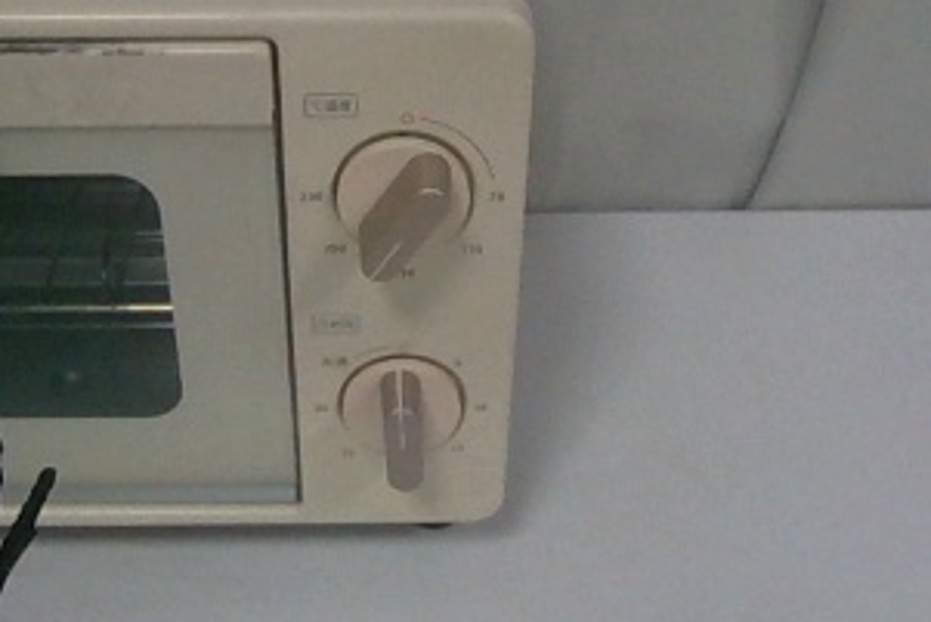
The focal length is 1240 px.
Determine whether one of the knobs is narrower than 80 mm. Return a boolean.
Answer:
True
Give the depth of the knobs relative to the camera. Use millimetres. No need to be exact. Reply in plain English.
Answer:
Along the camera's viewing axis, the knobs are 307 mm out.
